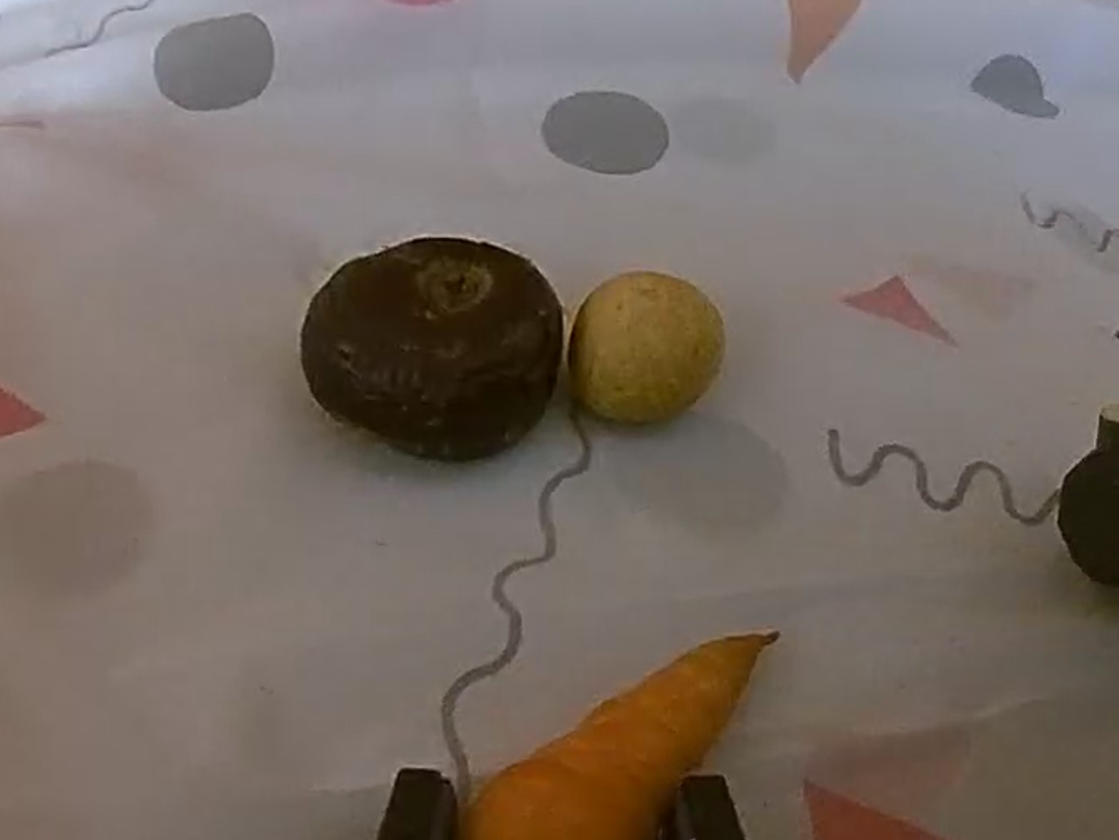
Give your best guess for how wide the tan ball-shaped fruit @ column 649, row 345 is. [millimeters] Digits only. 26
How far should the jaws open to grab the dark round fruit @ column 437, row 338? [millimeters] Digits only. 40
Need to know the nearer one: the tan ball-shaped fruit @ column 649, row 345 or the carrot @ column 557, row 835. carrot
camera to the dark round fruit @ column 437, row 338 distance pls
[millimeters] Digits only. 154
